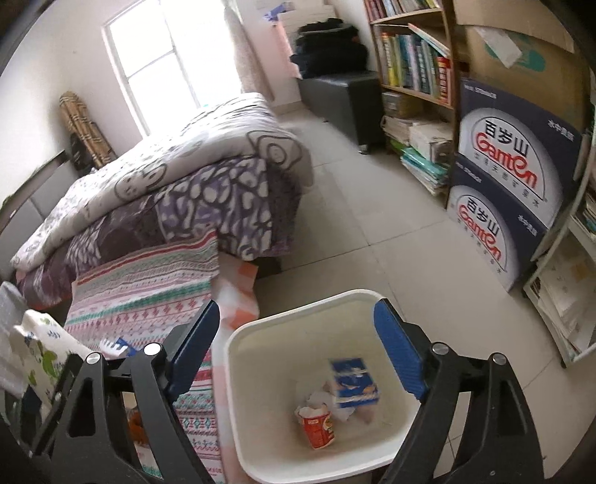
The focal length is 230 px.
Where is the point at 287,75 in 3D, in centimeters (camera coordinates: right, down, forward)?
(-11.0, -169.6, 187.5)

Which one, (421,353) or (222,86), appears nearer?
(421,353)

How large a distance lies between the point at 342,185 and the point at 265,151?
0.51 meters

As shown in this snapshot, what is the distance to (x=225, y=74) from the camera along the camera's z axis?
6.006ft

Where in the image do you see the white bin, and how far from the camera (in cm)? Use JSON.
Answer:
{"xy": [268, 335], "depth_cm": 30.4}

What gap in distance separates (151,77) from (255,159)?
2470 mm

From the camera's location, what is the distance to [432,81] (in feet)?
1.67

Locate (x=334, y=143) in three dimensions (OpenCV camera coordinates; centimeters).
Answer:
(21.5, -59.7, 127.4)

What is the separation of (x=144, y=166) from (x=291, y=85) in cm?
203.8

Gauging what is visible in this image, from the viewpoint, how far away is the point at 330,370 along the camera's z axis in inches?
15.98

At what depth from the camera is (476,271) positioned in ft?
1.67

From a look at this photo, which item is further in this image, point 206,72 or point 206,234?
point 206,72

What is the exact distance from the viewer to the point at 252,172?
1.564 feet

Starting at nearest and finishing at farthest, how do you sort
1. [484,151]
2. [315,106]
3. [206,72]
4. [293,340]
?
[293,340] < [484,151] < [315,106] < [206,72]

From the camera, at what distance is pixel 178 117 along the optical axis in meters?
2.04

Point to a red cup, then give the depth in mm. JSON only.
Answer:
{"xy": [317, 424], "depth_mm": 321}

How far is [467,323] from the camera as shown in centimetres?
42.8

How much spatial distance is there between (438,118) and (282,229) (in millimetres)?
832

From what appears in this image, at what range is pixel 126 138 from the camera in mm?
1928
